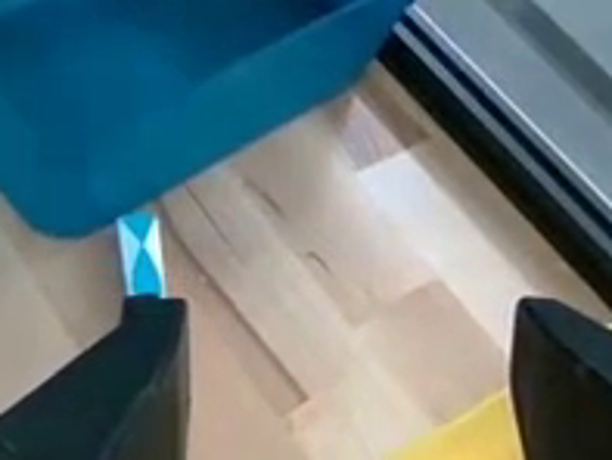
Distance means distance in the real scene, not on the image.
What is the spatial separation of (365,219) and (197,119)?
0.277ft

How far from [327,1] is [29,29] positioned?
0.129 m

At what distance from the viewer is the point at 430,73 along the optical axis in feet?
1.393

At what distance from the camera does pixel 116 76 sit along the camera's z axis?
0.401m

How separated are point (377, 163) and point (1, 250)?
0.497 feet

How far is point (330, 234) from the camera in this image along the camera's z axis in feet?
1.261

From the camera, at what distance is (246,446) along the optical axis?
327 millimetres

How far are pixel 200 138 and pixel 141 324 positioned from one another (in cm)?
26.4

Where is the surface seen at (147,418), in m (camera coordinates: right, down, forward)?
(-0.013, 0.015, 0.083)

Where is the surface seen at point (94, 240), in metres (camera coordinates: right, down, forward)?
(-0.075, 0.003, 0.357)

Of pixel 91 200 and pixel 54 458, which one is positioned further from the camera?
pixel 91 200

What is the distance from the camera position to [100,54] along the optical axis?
40.6 cm

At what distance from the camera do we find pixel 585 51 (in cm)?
184.4

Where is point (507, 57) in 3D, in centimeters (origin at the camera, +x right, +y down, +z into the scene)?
(35.6, -30.7, 178.5)

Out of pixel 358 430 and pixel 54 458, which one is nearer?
pixel 54 458

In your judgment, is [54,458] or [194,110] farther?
[194,110]

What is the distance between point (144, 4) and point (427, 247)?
6.24 inches

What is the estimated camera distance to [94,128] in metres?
0.383

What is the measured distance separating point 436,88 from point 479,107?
0.065ft

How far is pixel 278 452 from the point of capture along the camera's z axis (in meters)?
0.328

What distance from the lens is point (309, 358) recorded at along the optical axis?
35.0cm
